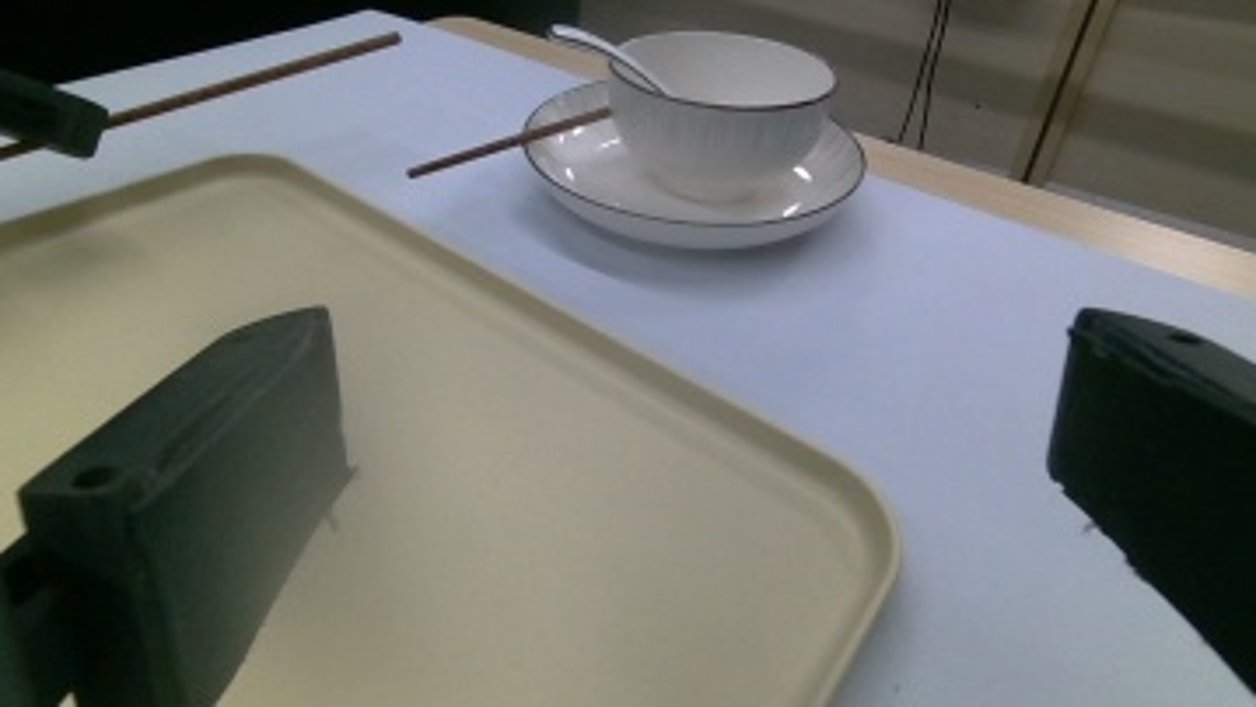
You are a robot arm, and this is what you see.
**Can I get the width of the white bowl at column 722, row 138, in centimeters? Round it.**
Approximately 10 cm.

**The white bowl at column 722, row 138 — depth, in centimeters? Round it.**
Depth: 35 cm.

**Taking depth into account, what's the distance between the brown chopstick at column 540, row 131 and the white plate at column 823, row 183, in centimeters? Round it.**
About 15 cm, straight-line.

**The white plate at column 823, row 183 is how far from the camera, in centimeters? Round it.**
I'd estimate 40 cm.

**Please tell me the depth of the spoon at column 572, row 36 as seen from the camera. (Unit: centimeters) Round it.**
Estimated at 38 cm.

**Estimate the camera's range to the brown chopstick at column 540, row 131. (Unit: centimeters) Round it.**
It's about 41 cm away.

